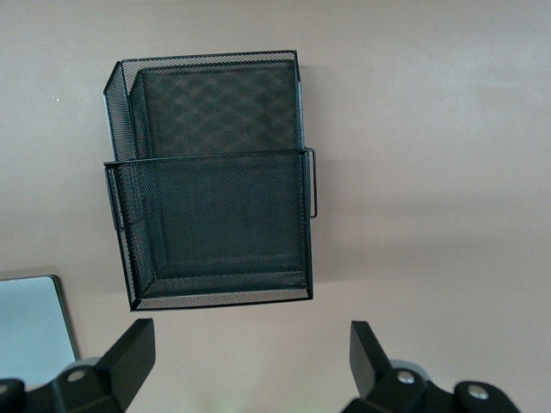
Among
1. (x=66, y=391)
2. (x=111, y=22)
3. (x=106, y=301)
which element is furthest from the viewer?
(x=106, y=301)

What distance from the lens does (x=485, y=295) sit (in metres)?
0.61

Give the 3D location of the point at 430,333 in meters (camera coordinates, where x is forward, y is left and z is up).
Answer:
(0.627, -0.290, -0.238)

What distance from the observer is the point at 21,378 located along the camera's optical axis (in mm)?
628

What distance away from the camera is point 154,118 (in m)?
0.54

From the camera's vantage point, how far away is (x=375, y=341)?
12.6 cm

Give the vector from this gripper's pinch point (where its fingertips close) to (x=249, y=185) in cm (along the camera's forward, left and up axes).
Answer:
(39.4, 3.7, 9.7)

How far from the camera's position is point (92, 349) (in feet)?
2.04

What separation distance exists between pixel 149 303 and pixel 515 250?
0.62m

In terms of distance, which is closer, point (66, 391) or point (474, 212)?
point (66, 391)

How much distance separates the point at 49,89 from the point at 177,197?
0.26 meters

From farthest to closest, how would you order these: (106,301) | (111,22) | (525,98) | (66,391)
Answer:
(106,301)
(525,98)
(111,22)
(66,391)

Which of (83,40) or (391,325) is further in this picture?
(391,325)

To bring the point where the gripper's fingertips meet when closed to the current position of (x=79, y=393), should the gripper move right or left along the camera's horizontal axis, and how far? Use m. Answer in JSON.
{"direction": "left", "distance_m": 0.048}

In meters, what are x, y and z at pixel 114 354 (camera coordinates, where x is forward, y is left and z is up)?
(0.119, 0.059, -0.053)

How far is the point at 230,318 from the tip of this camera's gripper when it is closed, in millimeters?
478

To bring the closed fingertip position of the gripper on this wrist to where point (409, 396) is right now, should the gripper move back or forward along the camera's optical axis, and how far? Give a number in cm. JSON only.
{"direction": "back", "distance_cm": 6.7}

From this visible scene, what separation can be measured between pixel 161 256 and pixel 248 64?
0.35m

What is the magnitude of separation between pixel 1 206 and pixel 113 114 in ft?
1.04

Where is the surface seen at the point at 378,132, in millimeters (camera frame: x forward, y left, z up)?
(547, -165, 123)

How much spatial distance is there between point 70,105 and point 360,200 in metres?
0.50

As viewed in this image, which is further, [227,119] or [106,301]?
[106,301]

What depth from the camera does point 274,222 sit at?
1.876 ft

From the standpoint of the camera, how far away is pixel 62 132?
21.13 inches

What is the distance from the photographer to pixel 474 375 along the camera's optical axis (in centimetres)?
64.8

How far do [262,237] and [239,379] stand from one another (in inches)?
11.60

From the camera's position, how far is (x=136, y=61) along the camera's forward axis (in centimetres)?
48.1
